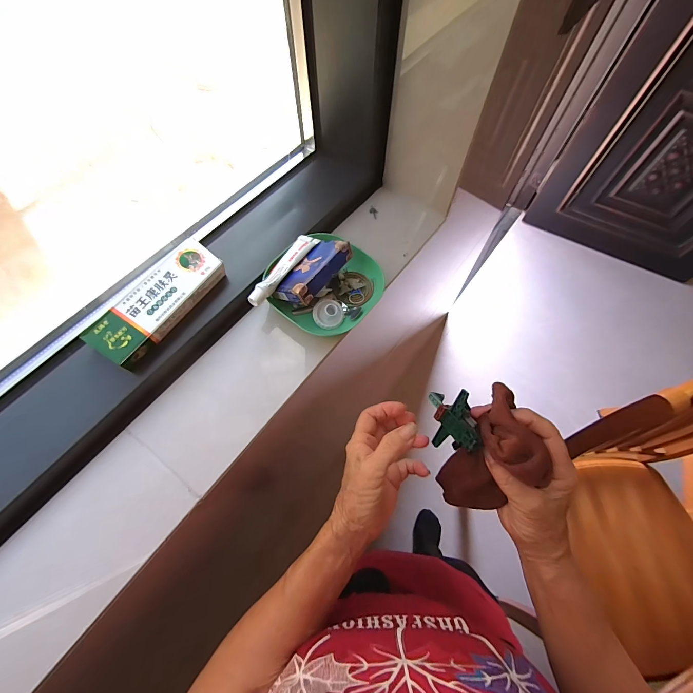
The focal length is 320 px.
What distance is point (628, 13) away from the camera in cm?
105.5

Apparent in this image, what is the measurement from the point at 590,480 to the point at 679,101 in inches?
51.26

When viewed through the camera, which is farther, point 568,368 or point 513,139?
point 513,139

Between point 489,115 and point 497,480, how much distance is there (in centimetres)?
186.9

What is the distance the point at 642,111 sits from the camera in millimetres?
1152

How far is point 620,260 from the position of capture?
4.884ft

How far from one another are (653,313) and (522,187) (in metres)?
0.827

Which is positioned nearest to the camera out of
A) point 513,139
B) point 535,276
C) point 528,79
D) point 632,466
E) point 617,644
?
point 617,644

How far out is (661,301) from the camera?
4.582ft

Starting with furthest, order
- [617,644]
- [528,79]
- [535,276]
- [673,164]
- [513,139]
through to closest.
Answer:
1. [535,276]
2. [513,139]
3. [528,79]
4. [673,164]
5. [617,644]

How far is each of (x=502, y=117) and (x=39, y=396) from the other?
6.416 feet

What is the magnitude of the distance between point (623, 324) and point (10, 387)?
1.877 meters

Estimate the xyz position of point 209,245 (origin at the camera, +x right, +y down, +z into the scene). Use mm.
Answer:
(-152, -112, 356)

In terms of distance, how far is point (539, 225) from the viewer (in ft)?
5.411

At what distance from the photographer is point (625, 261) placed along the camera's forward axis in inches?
58.83

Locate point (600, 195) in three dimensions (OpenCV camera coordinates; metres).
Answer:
(1.120, -0.666, 1.407)

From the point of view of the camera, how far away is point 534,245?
5.543 feet

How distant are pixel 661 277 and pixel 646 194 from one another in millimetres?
386

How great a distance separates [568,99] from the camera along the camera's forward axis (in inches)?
50.94

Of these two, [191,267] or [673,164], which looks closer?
[191,267]

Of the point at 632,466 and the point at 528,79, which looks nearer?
the point at 632,466

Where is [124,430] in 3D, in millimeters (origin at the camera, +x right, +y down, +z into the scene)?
(-222, 85, 320)

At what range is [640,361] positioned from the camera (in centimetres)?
133.1
